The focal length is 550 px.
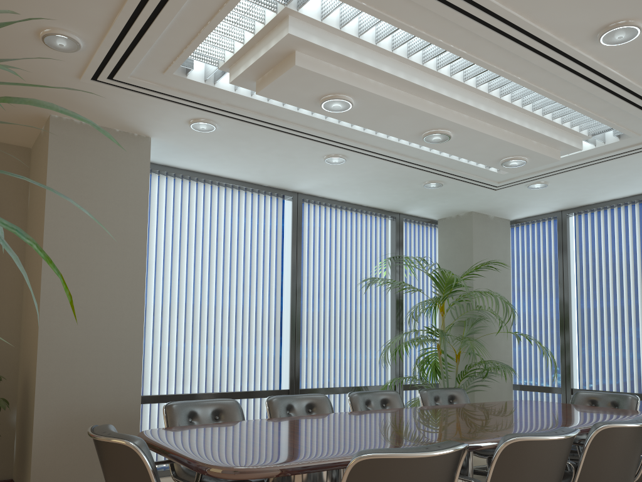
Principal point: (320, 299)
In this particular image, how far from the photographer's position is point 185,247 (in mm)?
5689

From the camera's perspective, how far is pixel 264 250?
621 centimetres

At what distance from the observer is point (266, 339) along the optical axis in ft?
20.3

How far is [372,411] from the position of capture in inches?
176

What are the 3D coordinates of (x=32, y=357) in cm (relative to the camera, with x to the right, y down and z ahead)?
(-224, 45, 430)

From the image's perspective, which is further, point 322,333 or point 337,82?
point 322,333

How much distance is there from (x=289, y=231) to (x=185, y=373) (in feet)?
6.55

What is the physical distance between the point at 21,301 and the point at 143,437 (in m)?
2.58

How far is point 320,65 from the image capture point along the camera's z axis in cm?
324

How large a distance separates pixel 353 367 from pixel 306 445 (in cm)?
401

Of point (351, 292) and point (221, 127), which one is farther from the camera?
point (351, 292)

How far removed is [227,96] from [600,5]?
2.39 meters

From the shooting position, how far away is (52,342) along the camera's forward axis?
4213 millimetres

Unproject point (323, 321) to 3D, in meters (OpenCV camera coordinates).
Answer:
(0.03, 0.26, 6.70)

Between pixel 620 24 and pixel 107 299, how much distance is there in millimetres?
3951

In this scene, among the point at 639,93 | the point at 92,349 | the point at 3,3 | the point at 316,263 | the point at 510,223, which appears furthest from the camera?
the point at 510,223

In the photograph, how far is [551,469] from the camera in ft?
9.06

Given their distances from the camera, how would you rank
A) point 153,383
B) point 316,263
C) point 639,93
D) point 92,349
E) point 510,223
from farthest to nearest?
point 510,223 → point 316,263 → point 153,383 → point 92,349 → point 639,93

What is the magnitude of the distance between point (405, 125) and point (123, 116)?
7.20ft

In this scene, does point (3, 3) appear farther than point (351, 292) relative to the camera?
No

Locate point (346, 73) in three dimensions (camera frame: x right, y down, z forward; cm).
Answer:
(15, -137, 335)

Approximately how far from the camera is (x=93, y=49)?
3349mm

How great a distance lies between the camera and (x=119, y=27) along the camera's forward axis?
10.1ft
